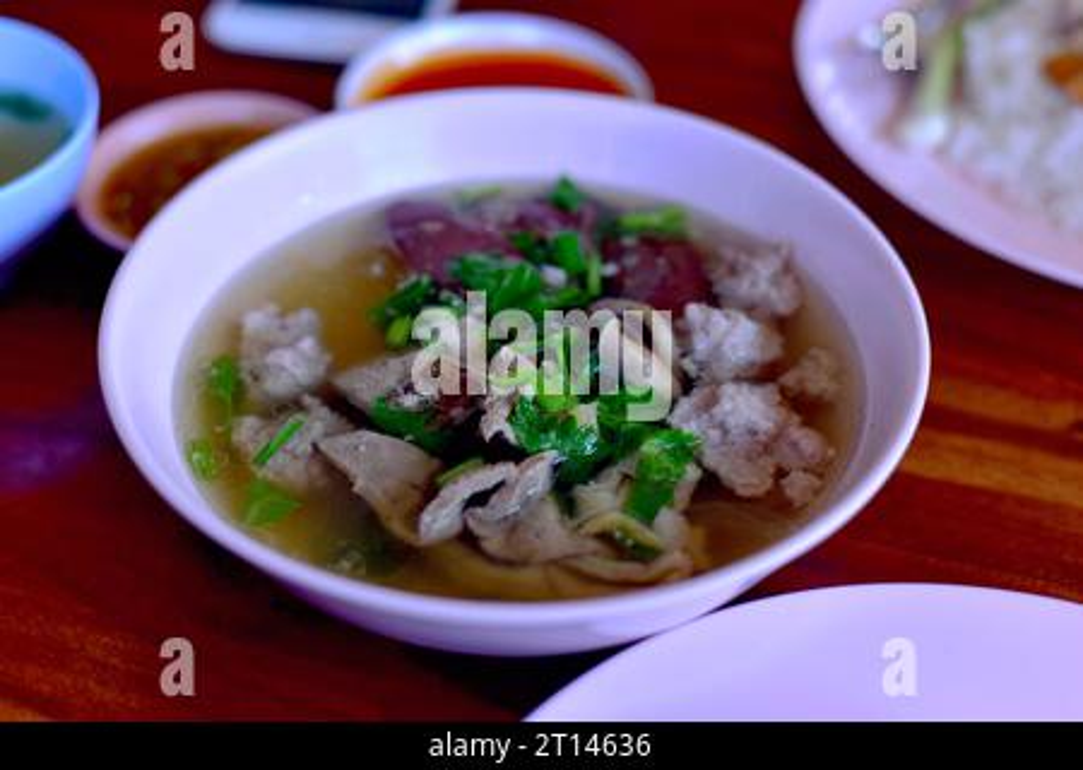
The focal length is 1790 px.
> What's the camera depth reading for the dark red meat piece at pixel (x=439, y=237)? Measure in metres. Answer in JSON.
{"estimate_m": 0.414}
> What's the range from the camera to the sliced pork at pixel (x=386, y=477)? Measure in metres. Answer in JSON.
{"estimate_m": 0.360}
> Camera-to-spot at pixel (x=265, y=335) range? Measure in metres. Answer in JSON.
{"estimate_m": 0.393}
> Tell me the distance between the camera and the spot at pixel (x=792, y=234). Measure in metres. Answer in JSON.
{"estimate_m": 0.406}
